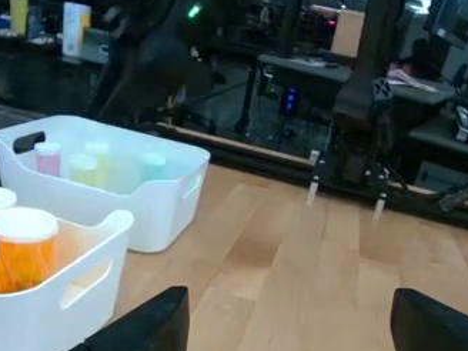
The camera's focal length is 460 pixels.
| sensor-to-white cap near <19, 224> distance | 32.1 cm |
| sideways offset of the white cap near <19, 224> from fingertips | left by 17.1 cm |
